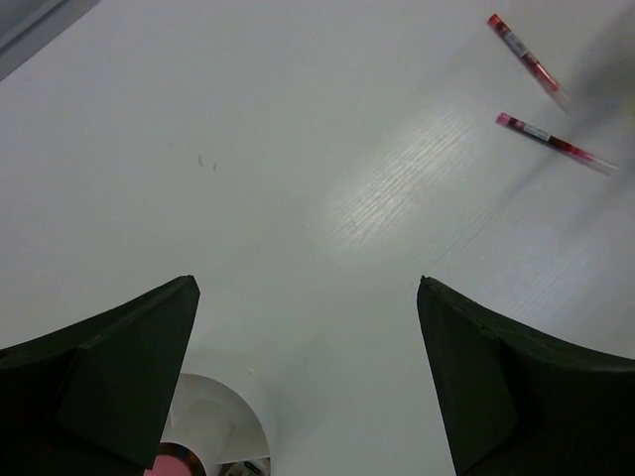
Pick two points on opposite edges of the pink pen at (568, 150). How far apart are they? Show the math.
Actual size ≈ 14.3 cm
Endpoints: (498, 116), (612, 171)
Size in pixels = √((612 − 498)² + (171 − 116)²) = 127 px
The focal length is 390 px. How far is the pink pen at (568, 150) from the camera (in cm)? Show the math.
Distance from the camera = focal length × actual size ÷ size in pixels = 390 × 14.3 ÷ 127 = 43.9 cm
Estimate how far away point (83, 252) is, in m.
0.404
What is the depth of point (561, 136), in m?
0.433
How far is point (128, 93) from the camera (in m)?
0.423
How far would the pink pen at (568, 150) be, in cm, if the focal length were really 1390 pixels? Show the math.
Distance from the camera = focal length × actual size ÷ size in pixels = 1390 × 14.3 ÷ 127 = 156.5 cm
